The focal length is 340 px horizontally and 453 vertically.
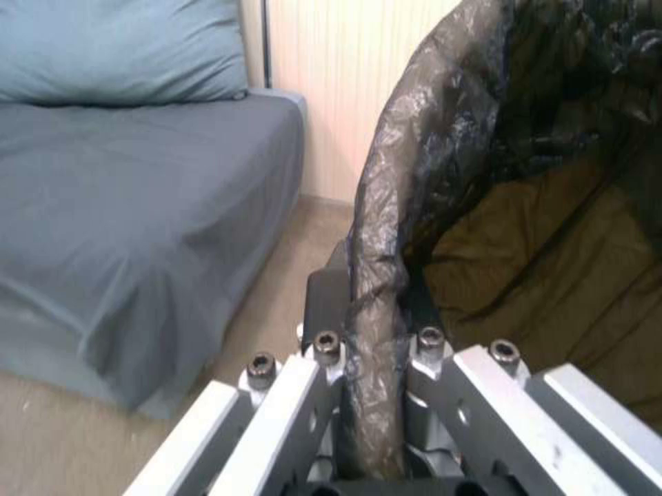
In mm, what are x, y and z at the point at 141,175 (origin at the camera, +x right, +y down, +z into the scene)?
(-312, -96, 559)

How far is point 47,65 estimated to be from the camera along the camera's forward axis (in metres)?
0.799

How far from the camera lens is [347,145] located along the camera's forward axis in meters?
1.117

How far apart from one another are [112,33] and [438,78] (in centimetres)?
96.6

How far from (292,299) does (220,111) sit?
0.395m

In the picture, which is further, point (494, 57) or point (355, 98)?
point (355, 98)

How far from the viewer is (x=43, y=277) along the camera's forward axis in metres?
0.383

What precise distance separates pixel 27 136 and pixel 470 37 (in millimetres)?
854

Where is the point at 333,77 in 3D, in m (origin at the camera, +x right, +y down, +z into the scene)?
(0.016, -0.405, 1.038)

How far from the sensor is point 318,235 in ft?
3.417

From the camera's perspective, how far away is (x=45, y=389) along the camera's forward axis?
62.2cm

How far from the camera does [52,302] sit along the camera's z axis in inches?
14.86

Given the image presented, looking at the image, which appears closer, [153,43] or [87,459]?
[87,459]

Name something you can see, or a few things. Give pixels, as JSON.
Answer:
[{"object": "liner bag", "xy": [378, 275]}]

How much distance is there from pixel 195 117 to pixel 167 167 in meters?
0.254

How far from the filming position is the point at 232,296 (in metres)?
0.589

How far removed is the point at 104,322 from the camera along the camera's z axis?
0.375m

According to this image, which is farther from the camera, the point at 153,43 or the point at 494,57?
the point at 153,43
